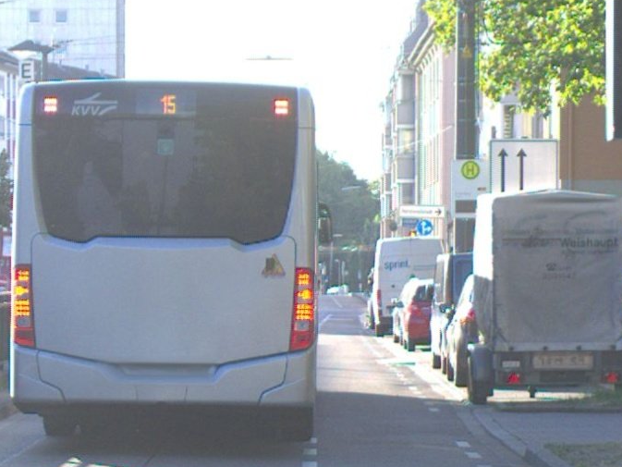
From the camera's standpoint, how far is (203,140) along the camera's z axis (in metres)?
25.5

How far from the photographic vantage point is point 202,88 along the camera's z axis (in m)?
25.5

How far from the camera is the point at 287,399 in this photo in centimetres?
2542

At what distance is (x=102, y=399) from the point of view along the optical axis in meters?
25.5

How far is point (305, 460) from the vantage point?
25988mm

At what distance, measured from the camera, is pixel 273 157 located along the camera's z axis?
25.6 m

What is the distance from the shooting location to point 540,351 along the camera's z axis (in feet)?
123

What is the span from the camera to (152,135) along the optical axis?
1005 inches

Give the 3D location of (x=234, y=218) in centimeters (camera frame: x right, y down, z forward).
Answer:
(-62, -12, 2549)

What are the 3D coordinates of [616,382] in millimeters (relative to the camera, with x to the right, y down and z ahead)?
(3604, 1738, 37368)

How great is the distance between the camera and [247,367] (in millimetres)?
25358

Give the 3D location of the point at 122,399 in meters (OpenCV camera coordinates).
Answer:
(-1.52, 1.33, 25.45)
